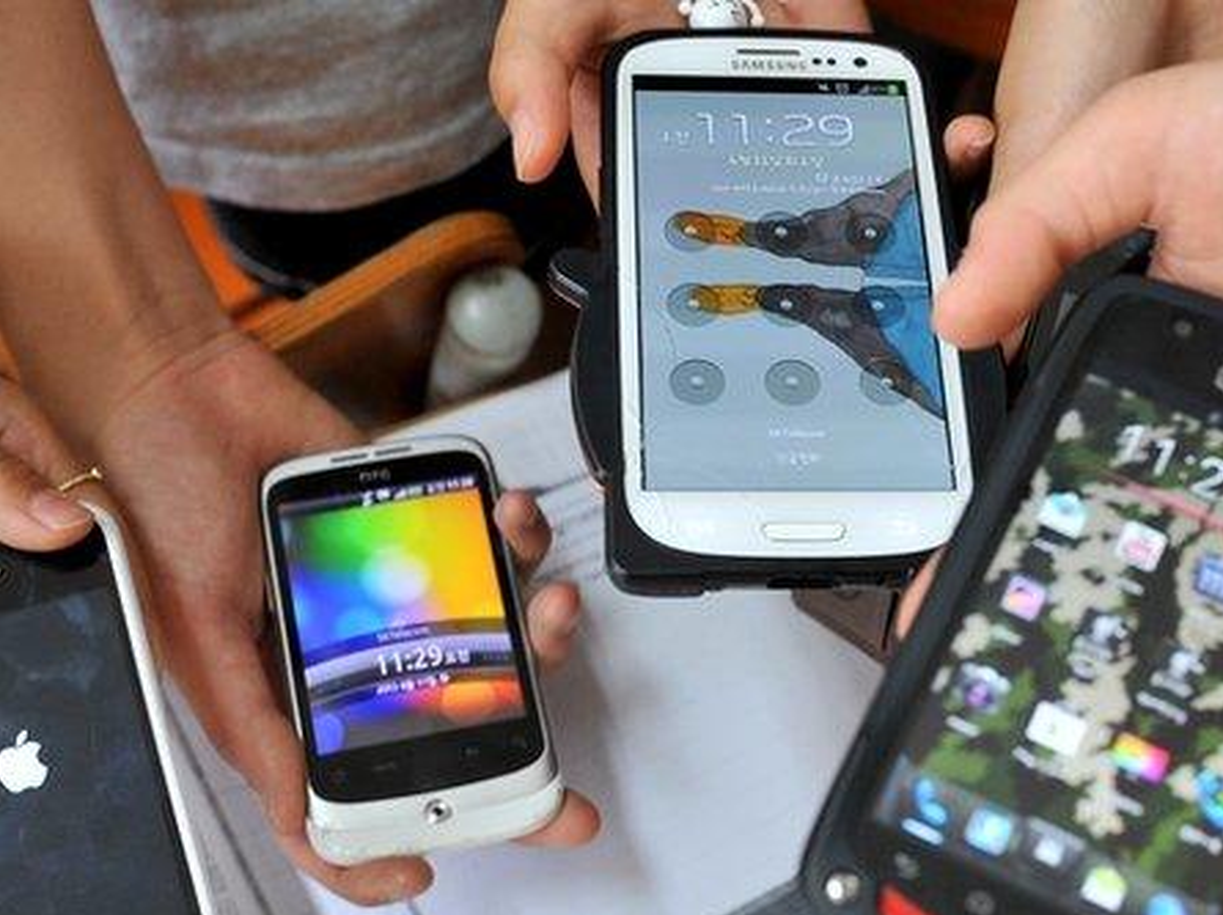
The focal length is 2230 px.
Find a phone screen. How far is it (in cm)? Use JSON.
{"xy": [1139, 663], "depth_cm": 47.1}
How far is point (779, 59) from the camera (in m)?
0.571
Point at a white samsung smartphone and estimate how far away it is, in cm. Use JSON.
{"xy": [781, 300], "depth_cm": 54.7}
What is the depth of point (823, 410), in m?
0.533
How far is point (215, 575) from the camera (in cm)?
56.7
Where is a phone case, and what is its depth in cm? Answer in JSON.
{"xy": [606, 405], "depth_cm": 52.9}
